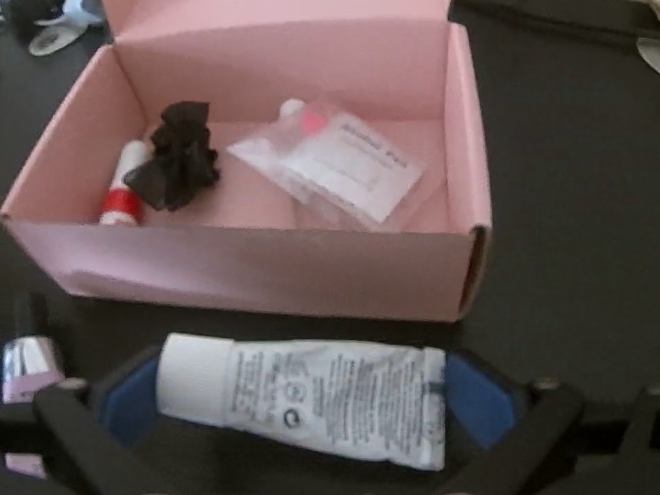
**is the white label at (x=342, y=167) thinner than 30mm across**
No.

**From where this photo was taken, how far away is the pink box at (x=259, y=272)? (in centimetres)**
16.8cm.

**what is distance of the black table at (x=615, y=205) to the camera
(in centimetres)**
20.0cm.

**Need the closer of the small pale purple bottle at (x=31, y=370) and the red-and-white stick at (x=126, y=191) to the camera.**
The small pale purple bottle.

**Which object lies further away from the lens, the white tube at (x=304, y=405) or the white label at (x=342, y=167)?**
The white label.

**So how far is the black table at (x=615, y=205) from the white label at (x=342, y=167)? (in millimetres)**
122mm.

